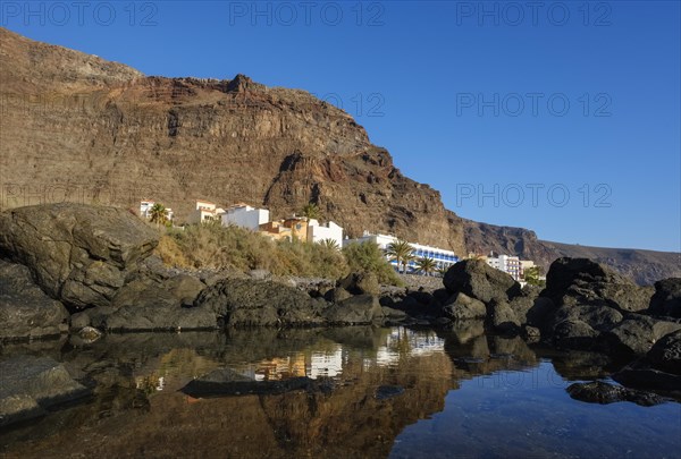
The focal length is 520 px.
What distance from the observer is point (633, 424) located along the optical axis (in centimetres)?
730

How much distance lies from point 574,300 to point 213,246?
22.7 m

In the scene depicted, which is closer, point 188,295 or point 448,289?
point 188,295

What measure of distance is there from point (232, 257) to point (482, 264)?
17.1 meters

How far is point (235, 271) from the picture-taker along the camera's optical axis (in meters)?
33.8

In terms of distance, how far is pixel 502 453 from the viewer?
604 cm

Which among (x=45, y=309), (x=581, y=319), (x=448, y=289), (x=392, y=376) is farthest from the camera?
(x=448, y=289)

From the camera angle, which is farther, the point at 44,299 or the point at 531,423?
the point at 44,299

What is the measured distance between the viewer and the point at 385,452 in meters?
5.91

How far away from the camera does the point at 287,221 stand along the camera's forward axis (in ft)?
236

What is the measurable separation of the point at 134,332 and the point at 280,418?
1176cm

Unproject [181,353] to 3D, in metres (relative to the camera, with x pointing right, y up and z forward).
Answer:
(-4.02, -3.12, 13.08)

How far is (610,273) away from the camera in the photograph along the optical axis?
24.6 meters

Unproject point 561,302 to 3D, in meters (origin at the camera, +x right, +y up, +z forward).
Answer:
(9.65, -3.18, 22.67)

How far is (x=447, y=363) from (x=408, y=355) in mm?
1377

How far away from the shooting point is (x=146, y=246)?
18.7 meters

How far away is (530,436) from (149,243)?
15241 millimetres

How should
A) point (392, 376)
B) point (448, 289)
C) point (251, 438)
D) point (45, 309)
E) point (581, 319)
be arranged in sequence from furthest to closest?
1. point (448, 289)
2. point (581, 319)
3. point (45, 309)
4. point (392, 376)
5. point (251, 438)

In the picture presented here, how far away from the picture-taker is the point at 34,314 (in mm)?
15570

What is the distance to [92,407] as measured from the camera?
7641mm

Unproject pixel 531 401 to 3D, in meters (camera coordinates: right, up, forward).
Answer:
(3.19, -2.88, 8.66)

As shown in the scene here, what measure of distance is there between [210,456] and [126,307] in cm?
1375

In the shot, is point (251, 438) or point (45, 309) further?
point (45, 309)
